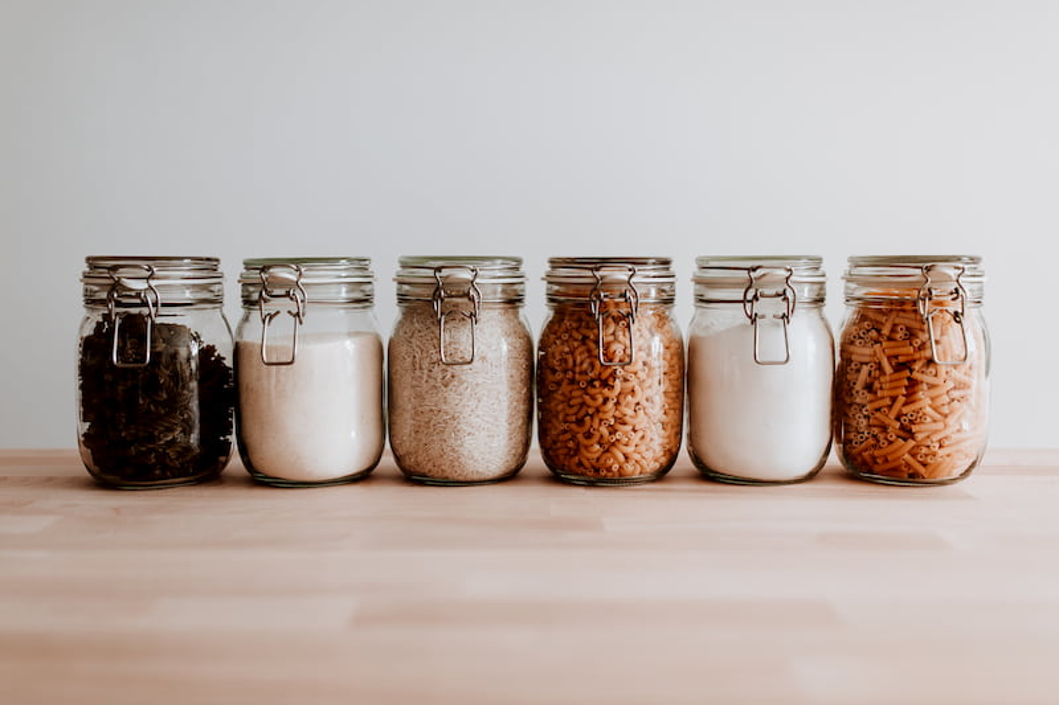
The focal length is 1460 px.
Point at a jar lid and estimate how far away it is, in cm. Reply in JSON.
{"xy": [912, 275], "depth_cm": 107.8}
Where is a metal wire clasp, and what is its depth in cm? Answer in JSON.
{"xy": [281, 291], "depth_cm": 108.1}
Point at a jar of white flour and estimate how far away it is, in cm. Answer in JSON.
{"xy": [759, 368], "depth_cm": 107.0}
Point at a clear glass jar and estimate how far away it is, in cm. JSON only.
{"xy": [154, 371], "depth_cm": 104.8}
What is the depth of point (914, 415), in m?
1.06
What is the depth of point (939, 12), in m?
1.29
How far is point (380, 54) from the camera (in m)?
1.29
